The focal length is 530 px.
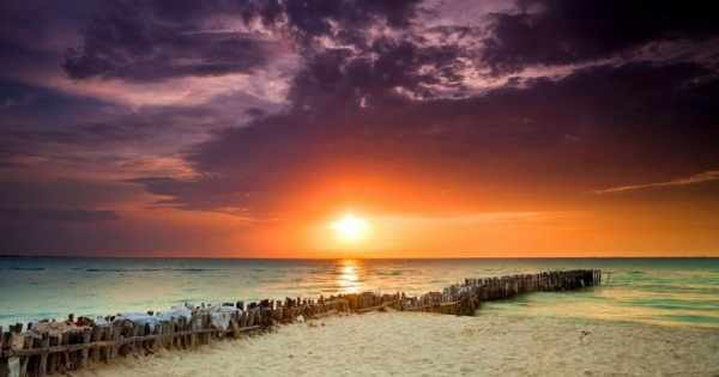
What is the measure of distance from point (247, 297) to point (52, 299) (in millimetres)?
14526

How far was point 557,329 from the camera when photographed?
18.9m

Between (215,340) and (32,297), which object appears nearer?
(215,340)

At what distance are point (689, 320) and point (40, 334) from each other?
30.1 m

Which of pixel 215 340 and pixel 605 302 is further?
pixel 605 302

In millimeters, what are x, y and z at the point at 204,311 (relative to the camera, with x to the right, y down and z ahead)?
(-4524, 3598, 15352)

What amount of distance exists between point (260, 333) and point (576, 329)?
11293mm

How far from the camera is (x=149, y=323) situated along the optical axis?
1351cm

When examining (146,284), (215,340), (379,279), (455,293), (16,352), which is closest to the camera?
(16,352)

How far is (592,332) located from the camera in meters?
18.6

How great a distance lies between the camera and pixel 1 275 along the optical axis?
246 ft

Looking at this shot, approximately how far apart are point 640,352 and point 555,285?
36.8 meters

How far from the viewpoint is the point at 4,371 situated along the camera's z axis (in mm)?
10312

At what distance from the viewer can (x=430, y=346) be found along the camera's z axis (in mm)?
15164

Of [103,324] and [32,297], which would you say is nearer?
[103,324]

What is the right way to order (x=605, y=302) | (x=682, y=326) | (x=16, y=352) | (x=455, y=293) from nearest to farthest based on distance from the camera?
(x=16, y=352) → (x=682, y=326) → (x=455, y=293) → (x=605, y=302)

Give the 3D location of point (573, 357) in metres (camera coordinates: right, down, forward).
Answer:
(5.73, 4.52, 14.10)

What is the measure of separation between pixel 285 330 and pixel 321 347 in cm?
276

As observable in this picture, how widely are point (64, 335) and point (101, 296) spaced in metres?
36.0

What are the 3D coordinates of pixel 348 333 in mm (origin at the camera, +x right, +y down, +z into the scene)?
(-370, 4715, 17125)

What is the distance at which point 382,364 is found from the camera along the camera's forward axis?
13.0 metres

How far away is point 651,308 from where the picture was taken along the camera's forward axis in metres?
33.6

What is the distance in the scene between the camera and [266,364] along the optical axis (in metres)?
12.8
